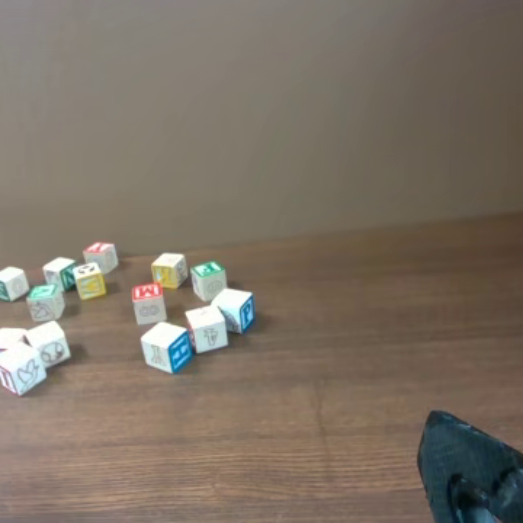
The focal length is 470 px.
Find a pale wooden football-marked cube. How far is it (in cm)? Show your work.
Position in the image: (166, 340)
Edge pixels: (143, 347), (191, 347)
Apparent span = 191 - 143 = 48 px
Real span ≈ 4.2 cm
Distance = focal length · real span / apparent span = 470 · 4.2 / 48 = 41.1 cm
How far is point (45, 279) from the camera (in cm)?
61.5
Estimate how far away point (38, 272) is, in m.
0.637
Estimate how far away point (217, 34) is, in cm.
52.6
